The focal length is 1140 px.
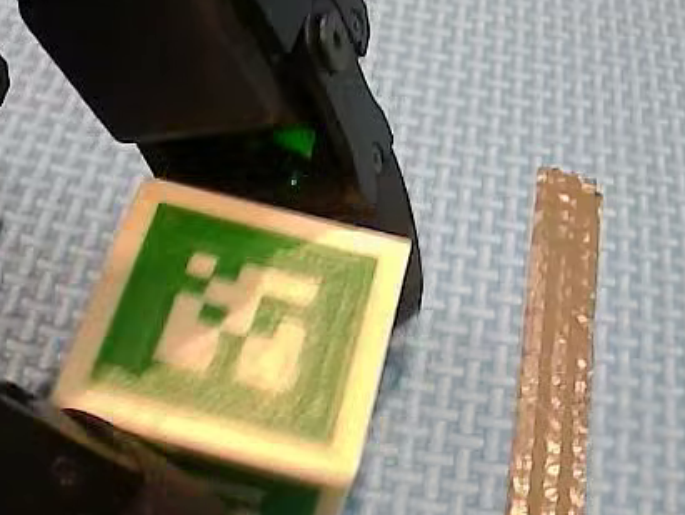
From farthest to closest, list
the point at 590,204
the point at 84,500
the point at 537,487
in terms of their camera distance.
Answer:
the point at 590,204, the point at 537,487, the point at 84,500

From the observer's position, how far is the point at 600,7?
22.6 cm

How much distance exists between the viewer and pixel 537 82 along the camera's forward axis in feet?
0.676

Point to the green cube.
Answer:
(239, 334)

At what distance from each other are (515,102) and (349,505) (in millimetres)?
87

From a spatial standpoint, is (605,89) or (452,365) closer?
(452,365)

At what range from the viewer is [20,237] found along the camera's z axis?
0.549 ft

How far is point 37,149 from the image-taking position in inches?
7.04

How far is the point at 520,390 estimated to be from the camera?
6.38 inches

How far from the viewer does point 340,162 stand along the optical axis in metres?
0.131

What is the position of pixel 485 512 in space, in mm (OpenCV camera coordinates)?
(20, 35, 149)

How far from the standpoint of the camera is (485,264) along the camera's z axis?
0.579ft

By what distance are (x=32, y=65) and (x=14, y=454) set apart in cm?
12.2

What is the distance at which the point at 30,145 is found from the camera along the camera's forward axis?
0.588 feet

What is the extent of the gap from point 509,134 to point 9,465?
131 millimetres

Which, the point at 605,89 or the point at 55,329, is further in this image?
the point at 605,89

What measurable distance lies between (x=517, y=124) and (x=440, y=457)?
0.070 m

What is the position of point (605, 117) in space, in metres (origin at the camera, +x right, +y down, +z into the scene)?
(0.049, -0.026, 0.203)
